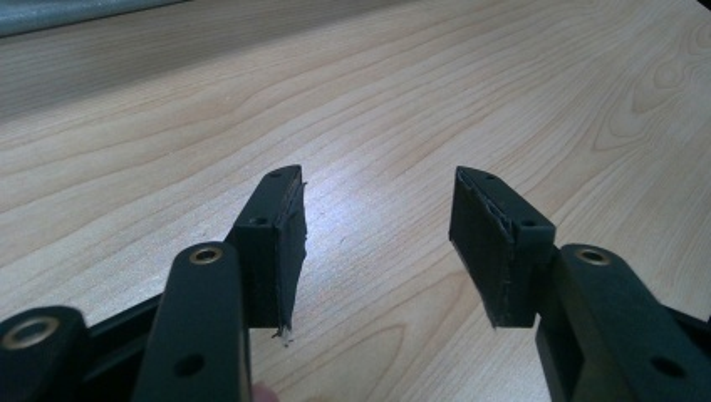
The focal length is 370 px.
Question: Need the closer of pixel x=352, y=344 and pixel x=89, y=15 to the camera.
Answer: pixel x=352, y=344

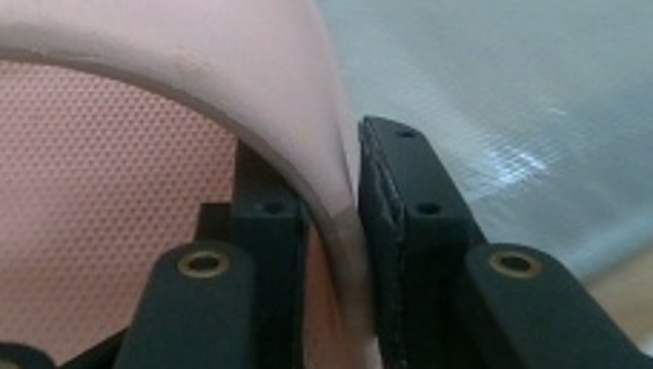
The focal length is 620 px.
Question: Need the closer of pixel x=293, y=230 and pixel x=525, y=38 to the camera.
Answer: pixel x=293, y=230

